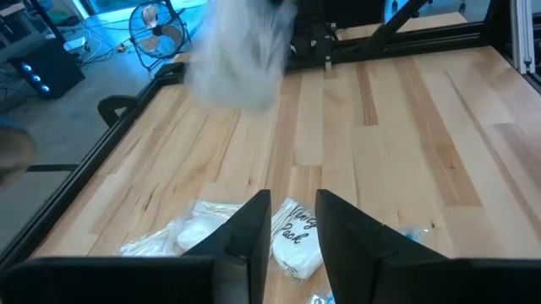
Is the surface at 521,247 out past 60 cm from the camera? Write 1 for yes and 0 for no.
0

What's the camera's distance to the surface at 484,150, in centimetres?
Roughly 35.6 cm from the viewpoint.

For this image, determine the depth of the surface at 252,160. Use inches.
17.1 in.

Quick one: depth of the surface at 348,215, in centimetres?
The camera is 8.0 cm from the surface at 348,215.

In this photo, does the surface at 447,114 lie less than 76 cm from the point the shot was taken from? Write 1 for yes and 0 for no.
1

